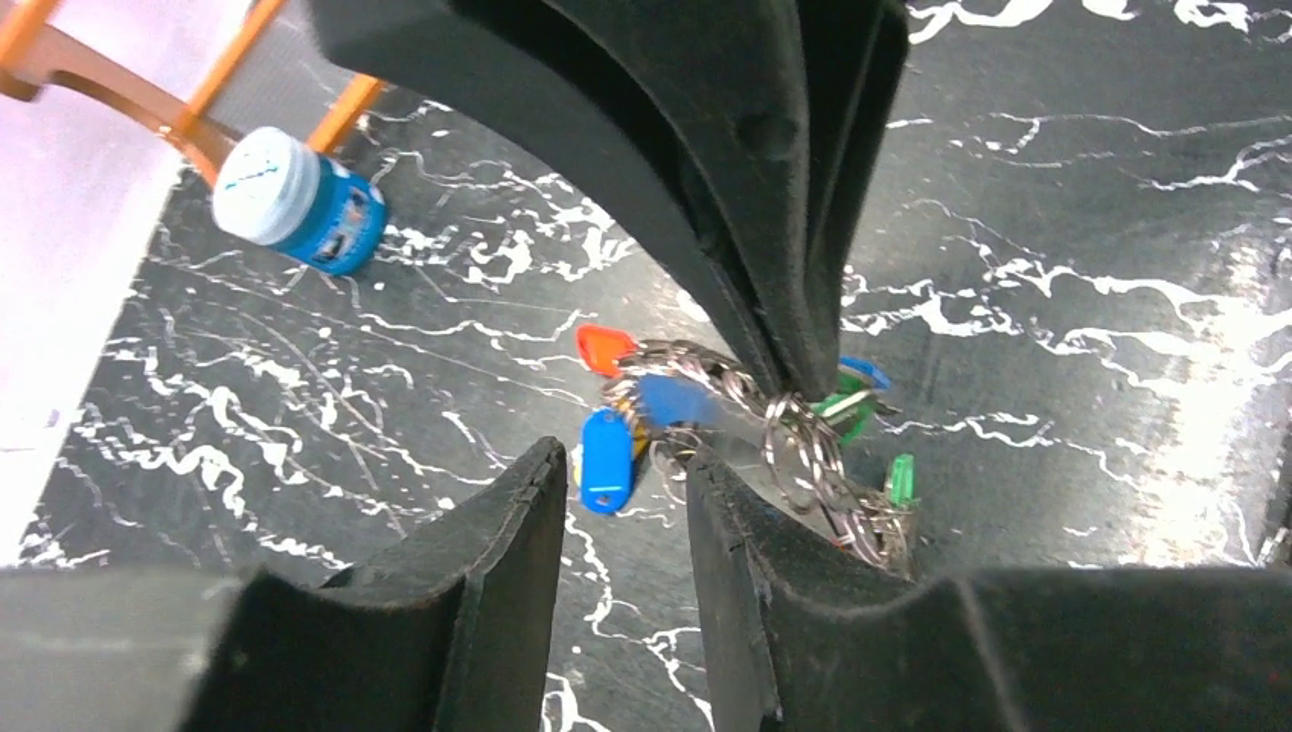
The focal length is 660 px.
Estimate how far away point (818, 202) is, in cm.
11.8
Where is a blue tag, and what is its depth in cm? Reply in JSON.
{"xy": [607, 438], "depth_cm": 28.2}
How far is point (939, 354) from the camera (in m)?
0.25
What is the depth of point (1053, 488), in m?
0.22
